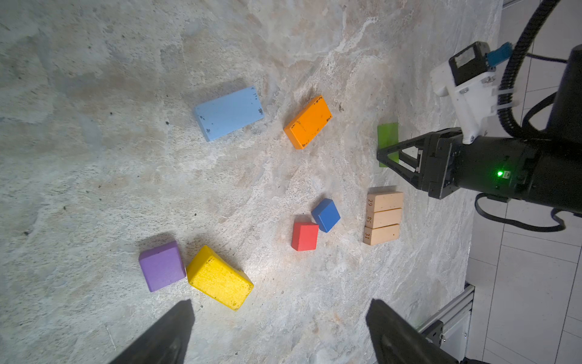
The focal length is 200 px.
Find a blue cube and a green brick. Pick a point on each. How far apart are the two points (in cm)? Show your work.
Blue cube: at (326, 215), depth ~ 26.3 cm
Green brick: at (386, 129), depth ~ 32.1 cm
Offset in the image plane ~ 16.4 cm
Depth offset = 32.1 - 26.3 = 5.8 cm
Straight-line distance = sqrt(offset in the image plane**2 + depth offset**2) = sqrt(16.4**2 + 5.8**2) = 17.4 cm
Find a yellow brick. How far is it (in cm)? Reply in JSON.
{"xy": [213, 277], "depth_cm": 18.4}
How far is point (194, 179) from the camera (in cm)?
19.3
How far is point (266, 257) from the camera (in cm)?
24.4
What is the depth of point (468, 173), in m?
0.222
